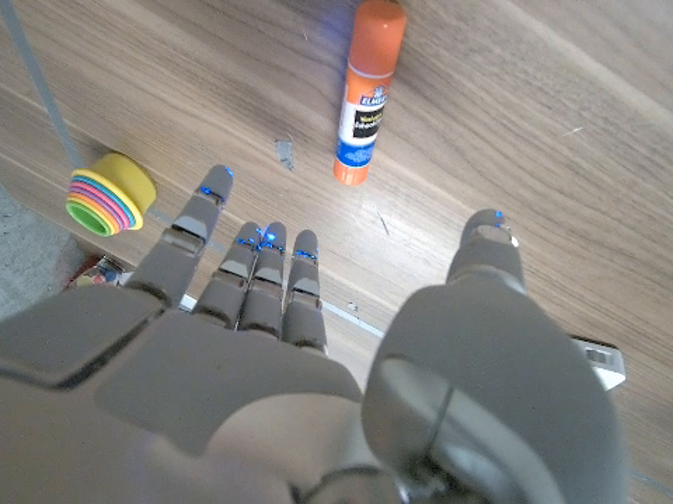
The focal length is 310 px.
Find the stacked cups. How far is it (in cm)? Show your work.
Location: (110, 195)
Endpoints: (91, 230), (128, 156)
Apparent size = sqrt((128 - 91)^2 + (230 - 156)^2) = 83 px
True size: about 9.2 cm
Distance = focal length * true size / apparent size = 310 * 9.2 / 83 = 34.4 cm
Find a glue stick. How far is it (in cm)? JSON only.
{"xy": [365, 91], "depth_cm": 17.9}
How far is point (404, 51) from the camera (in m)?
0.18
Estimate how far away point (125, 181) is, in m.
0.35
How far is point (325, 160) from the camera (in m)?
0.26
